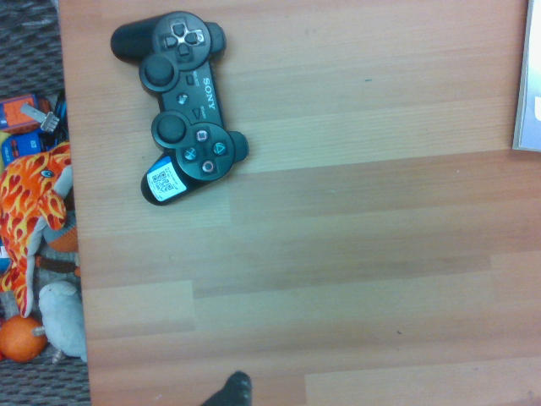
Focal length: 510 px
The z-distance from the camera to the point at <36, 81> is 84 cm.
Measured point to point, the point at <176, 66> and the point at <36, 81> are 55 cm apart.
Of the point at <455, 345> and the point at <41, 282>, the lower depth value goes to the point at <455, 345>.
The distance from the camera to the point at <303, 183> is 44 cm.
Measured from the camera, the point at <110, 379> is 44 cm away.
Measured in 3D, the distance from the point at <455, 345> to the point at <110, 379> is 29 cm.
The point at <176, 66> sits 40 cm from the camera.
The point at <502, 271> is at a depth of 43 cm.
